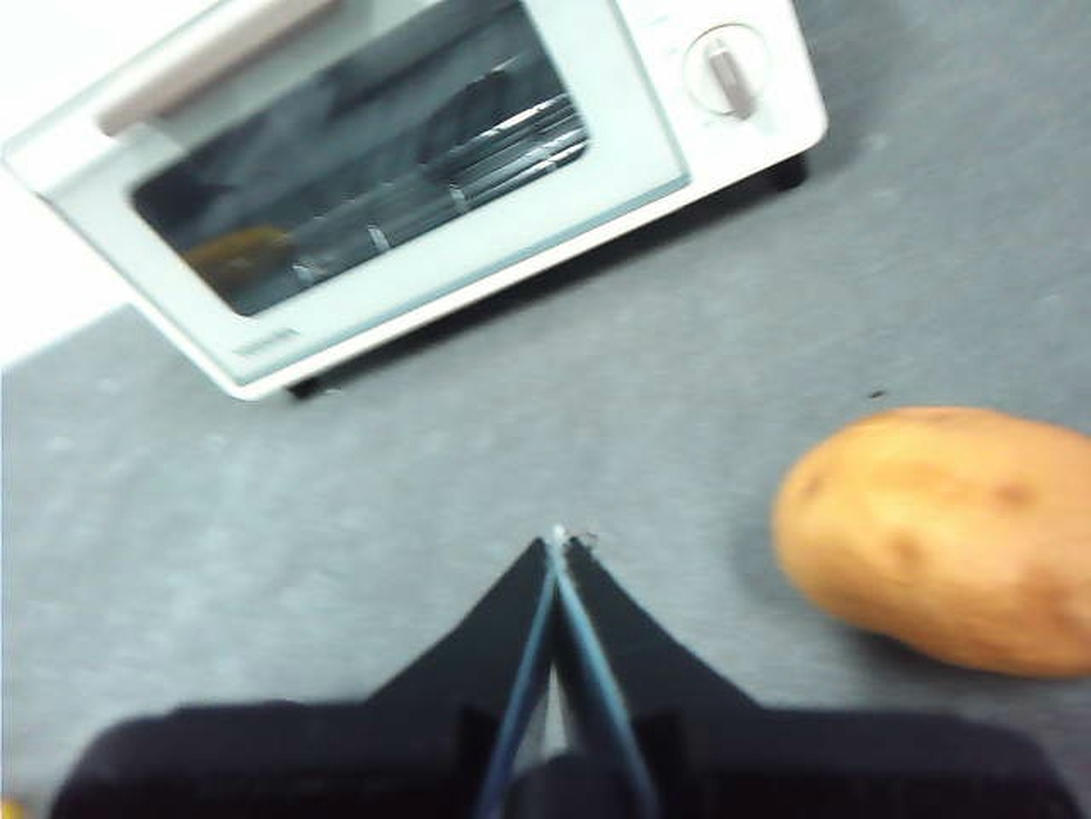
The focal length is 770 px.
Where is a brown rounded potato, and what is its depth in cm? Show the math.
Pixel: (933, 524)
Endpoints: (931, 408), (931, 654)
Size in pixels = 654 - 408 = 246 px
True size ~ 6.1 cm
Distance = focal length * true size / size in pixels = 770 * 6.1 / 246 = 19.1 cm
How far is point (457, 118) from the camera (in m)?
0.362
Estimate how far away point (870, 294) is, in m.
0.316
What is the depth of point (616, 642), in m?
0.093
